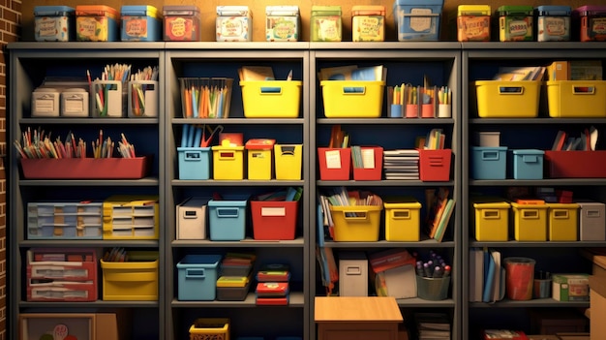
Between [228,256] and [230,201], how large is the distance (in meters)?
0.39

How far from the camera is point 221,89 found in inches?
147

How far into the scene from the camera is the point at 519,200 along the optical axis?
3793 mm

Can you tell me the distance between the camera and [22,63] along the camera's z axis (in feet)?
12.3

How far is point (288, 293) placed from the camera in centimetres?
384

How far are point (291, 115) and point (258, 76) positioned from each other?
35cm

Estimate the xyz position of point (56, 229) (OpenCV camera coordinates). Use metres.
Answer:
(-1.45, 0.35, 3.76)

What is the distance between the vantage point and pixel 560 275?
149 inches

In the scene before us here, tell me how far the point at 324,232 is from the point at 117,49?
1613 mm

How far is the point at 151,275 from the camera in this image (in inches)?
147

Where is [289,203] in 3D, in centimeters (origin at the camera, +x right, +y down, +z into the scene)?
(-8, 20, 373)

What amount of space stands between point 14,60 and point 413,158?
238cm

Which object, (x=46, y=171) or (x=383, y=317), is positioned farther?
(x=46, y=171)

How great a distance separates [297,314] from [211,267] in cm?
75

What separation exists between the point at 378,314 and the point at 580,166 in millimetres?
1639

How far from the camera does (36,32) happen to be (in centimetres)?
367

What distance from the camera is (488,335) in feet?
12.3

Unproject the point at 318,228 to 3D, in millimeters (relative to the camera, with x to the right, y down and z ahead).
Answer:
(93, 339, 3723)

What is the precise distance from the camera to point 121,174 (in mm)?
3723

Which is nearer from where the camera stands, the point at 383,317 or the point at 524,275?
the point at 383,317

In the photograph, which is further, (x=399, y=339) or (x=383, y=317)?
(x=399, y=339)
